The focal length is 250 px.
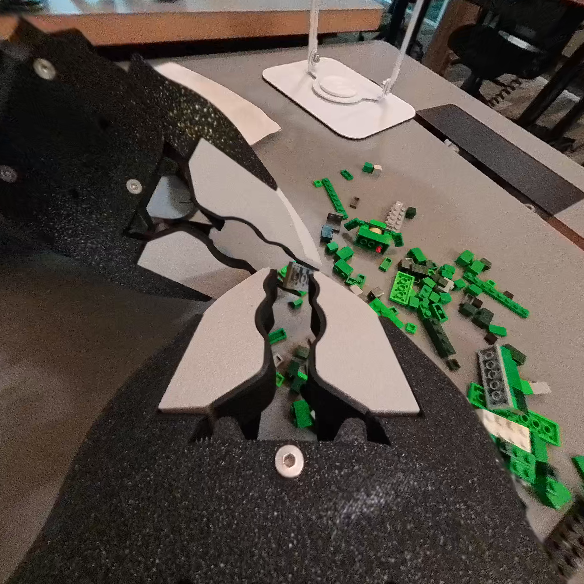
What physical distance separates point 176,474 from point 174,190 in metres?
0.128

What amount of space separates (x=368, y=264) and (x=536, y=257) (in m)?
0.198

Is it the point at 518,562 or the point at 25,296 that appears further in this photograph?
the point at 25,296

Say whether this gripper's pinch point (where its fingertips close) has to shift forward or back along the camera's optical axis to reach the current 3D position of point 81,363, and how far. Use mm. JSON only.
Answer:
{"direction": "forward", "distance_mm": 27}

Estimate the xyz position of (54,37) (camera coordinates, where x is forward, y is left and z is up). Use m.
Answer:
(0.084, 0.081, 0.088)

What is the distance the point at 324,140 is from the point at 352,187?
9.6 centimetres

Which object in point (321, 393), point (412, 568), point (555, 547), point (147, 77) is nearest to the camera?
point (412, 568)

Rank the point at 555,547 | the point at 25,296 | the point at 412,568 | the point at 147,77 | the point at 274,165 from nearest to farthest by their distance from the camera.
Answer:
1. the point at 412,568
2. the point at 147,77
3. the point at 555,547
4. the point at 25,296
5. the point at 274,165

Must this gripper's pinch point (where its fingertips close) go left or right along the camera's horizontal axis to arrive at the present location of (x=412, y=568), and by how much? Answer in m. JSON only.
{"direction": "right", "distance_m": 0.018}

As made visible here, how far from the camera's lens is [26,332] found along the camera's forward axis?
6.91 inches

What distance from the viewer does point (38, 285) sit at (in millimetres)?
193

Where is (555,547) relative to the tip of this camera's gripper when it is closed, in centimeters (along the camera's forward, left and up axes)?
(0.4, -15.8, -16.3)

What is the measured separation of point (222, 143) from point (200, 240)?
0.046 meters

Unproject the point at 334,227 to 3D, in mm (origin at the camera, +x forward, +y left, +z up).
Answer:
(255, -45, 67)

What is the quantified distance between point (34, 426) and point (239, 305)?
0.165 m

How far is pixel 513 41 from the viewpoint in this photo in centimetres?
173.3

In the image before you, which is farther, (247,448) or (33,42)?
(33,42)

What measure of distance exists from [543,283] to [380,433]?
0.309m

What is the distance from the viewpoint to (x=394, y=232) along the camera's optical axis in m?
0.239

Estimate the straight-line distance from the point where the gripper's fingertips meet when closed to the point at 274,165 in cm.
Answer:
21.1

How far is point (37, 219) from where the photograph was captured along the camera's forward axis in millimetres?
101

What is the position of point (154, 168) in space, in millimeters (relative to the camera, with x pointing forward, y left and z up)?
(106, 59, 53)

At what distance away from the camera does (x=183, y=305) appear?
0.199 m

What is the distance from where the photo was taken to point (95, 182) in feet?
0.334

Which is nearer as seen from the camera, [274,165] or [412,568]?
[412,568]

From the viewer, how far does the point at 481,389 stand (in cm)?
18.8

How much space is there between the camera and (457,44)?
1525mm
